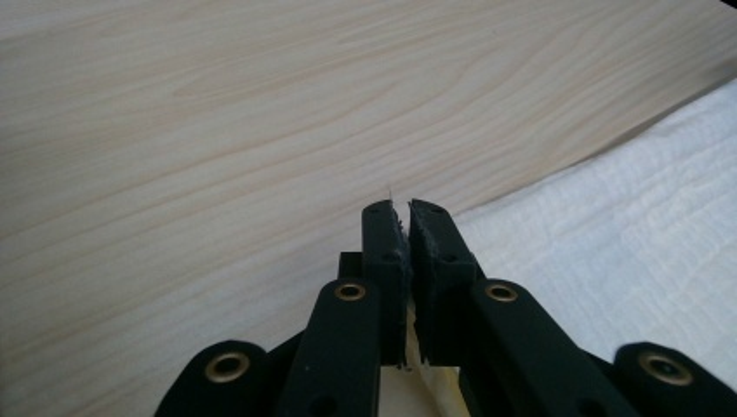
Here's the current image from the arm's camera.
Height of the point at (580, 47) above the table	0 centimetres
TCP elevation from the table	4 centimetres
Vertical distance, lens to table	14 centimetres
